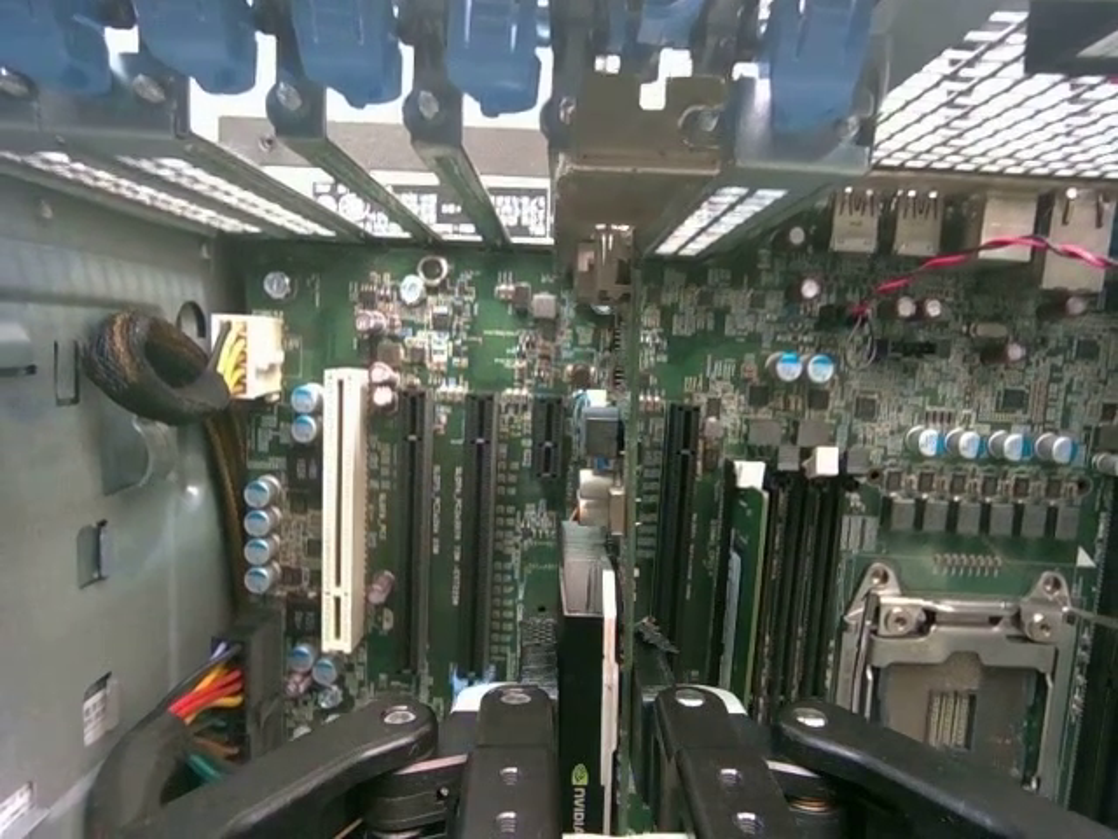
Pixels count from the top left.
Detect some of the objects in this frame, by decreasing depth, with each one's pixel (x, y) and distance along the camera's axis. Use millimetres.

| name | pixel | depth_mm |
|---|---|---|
| green motherboard | [888, 507] | 214 |
| black sleeved cable | [145, 766] | 164 |
| black sleeved cable | [142, 362] | 152 |

